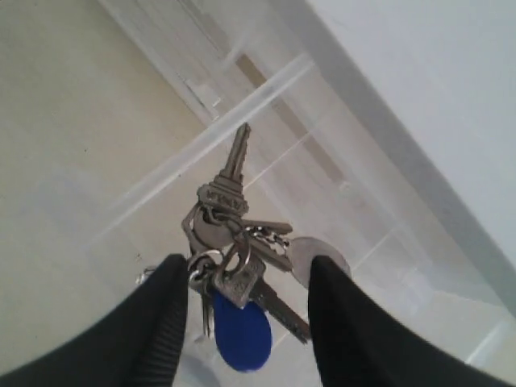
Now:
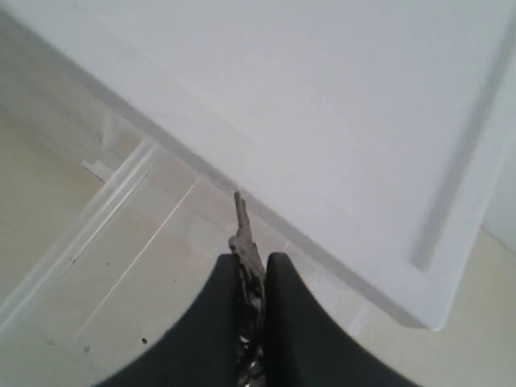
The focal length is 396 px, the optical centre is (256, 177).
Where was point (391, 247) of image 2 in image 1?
out of view
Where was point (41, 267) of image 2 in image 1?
[126, 186]
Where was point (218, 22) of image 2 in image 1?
out of view
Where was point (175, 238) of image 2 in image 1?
[258, 189]
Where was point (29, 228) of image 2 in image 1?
[121, 145]
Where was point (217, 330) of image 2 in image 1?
on the gripper
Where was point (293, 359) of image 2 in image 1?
on the gripper
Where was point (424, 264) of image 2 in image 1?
out of view
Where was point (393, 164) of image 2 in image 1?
out of view
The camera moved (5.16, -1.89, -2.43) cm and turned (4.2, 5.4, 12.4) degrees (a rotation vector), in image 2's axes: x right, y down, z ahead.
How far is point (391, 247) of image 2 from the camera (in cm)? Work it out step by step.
Match in image 1: out of view, so can't triangulate
Depth by eye ≈ 18.8 cm
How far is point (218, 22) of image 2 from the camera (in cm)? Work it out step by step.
Match in image 1: out of view, so can't triangulate
Depth by eye ≈ 18.0 cm
